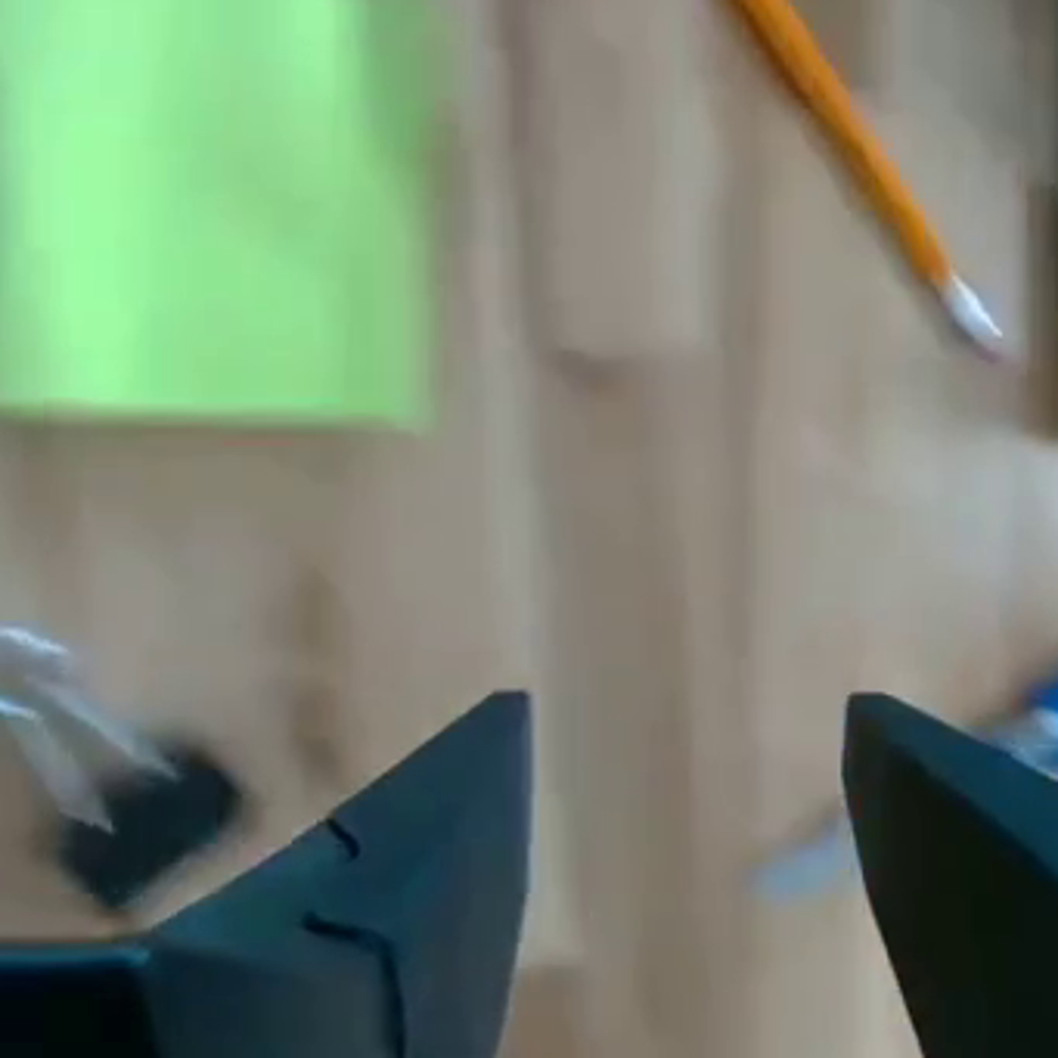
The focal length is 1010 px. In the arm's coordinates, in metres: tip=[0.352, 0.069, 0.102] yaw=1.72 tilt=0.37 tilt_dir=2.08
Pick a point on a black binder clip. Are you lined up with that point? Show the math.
Black binder clip: pixel (107, 774)
Where the gripper would land: (480, 530)
Error right in the image ≈ -0.074 m
Error up in the image ≈ -0.043 m
Image right, in the arm's axes = (cos(yaw), sin(yaw)) = (cos(1.72), sin(1.72)) = (-0.149, 0.989)
Image up, in the arm's axes = (-sin(yaw), cos(yaw)) = (-0.989, -0.149)
Move = error right * image right + error up * image up = -0.074 * (-0.149, 0.989) + (-0.043) * (-0.989, -0.149) = (0.054, -0.067) m
Goal = tip + move = (0.352, 0.069) + (0.054, -0.067) = (0.406, 0.002) m
Length of the move = sqrt(0.054^2 + (-0.067)^2) = 0.086 m
Lined up (within 0.02 m)? 0.086 >= 0.02, so no
